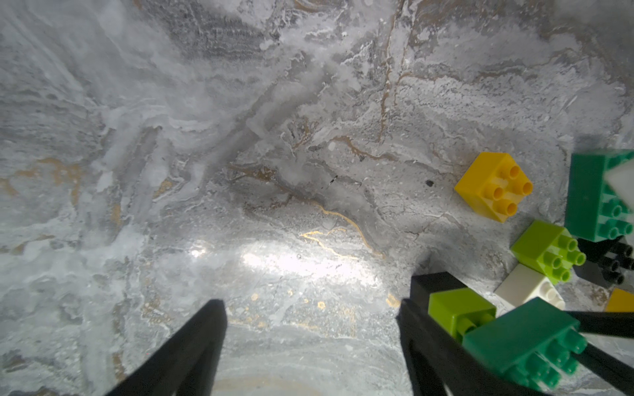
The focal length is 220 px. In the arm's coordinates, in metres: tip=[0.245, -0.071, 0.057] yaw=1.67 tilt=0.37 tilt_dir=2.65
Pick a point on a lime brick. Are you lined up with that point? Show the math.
Lime brick: pixel (545, 249)
Spot straight below the gripper: (296, 259)
Offset right in the image: about 0.182 m
Offset up in the image: about -0.003 m
Image right, in the arm's axes = (cos(yaw), sin(yaw)) = (cos(1.67), sin(1.67)) = (-0.099, 0.995)
Image up, in the arm's axes = (-sin(yaw), cos(yaw)) = (-0.995, -0.099)
Move = offset right * image right + offset up * image up = 0.182 * (-0.099, 0.995) + (-0.003) * (-0.995, -0.099) = (-0.015, 0.181) m
Target = tip + move = (0.245, -0.071) + (-0.015, 0.181) = (0.230, 0.110) m
Distance to move = sqrt((-0.015)^2 + 0.181^2) = 0.182 m
Lined up (within 0.02 m)? 0.182 >= 0.02, so no
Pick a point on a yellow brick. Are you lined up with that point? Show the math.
Yellow brick: pixel (494, 186)
Spot straight below the gripper: (296, 259)
Offset right in the image: about 0.123 m
Offset up in the image: about 0.044 m
Image right, in the arm's axes = (cos(yaw), sin(yaw)) = (cos(1.67), sin(1.67)) = (-0.099, 0.995)
Image up, in the arm's axes = (-sin(yaw), cos(yaw)) = (-0.995, -0.099)
Move = offset right * image right + offset up * image up = 0.123 * (-0.099, 0.995) + 0.044 * (-0.995, -0.099) = (-0.056, 0.118) m
Target = tip + move = (0.245, -0.071) + (-0.056, 0.118) = (0.189, 0.047) m
Distance to move = sqrt((-0.056)^2 + 0.118^2) = 0.131 m
Lined up (within 0.02 m)? 0.131 >= 0.02, so no
